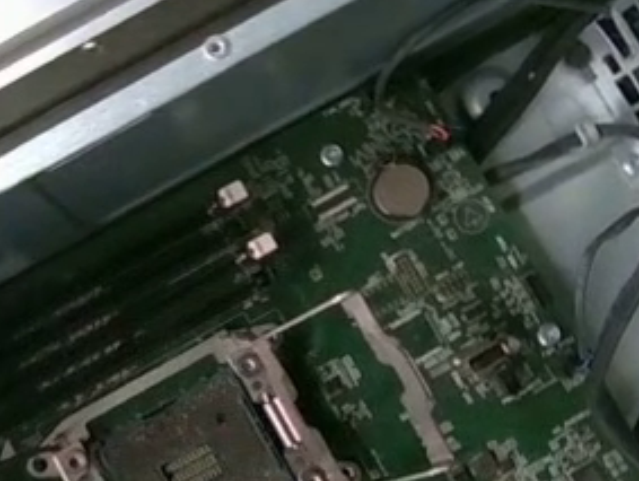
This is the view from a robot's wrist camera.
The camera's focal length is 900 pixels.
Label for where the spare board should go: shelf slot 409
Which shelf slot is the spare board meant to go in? Slot 409
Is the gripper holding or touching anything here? No gripper can be seen holding or touching anything.
Estimate depth: pixel (55, 265). 31.5 cm.
I'd like the distance from the camera to pixel (545, 407). 33.2 cm.
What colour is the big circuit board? Dark green
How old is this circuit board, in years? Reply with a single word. Unknown
Distance of the spot located at (412, 394) from camera < 16 cm? Answer yes or no. No.
Checking: how far is pixel (319, 5) from my camera right now? 18.3 cm.
